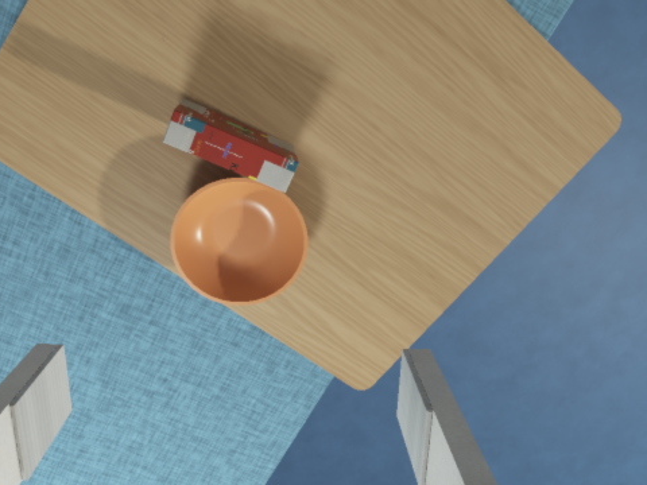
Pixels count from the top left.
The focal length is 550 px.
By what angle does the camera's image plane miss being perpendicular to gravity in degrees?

23 deg

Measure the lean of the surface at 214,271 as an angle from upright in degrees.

45 deg

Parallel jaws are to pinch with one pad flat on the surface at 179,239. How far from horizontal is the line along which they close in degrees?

31 deg

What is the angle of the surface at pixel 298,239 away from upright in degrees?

32 deg

